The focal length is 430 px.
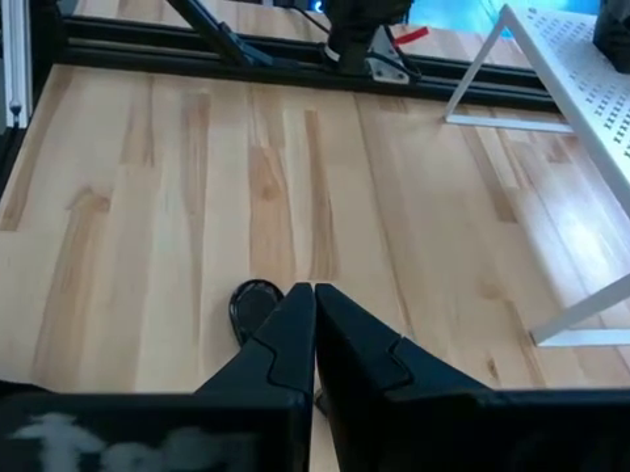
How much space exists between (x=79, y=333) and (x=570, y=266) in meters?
0.49

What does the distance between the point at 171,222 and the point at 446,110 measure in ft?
1.26

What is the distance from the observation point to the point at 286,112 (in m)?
0.52

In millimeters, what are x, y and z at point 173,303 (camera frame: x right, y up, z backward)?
(-120, -58, -356)

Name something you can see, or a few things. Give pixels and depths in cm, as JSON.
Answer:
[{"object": "teardrop plate", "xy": [248, 307], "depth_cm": 36.0}]

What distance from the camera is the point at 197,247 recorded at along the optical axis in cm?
39.1

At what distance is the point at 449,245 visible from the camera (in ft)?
1.51

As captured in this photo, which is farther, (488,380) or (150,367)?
(488,380)

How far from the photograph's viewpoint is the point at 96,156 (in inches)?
16.52

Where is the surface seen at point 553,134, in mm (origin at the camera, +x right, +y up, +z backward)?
(330, 141, -614)

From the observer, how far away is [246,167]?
1.501 feet

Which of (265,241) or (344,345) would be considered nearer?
(344,345)

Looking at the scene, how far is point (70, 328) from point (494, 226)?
1.428ft

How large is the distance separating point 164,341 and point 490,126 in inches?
19.58

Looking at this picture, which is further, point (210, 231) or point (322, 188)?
point (322, 188)

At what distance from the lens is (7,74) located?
1.337ft

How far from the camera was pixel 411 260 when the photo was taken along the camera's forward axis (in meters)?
0.44

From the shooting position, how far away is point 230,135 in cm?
47.7
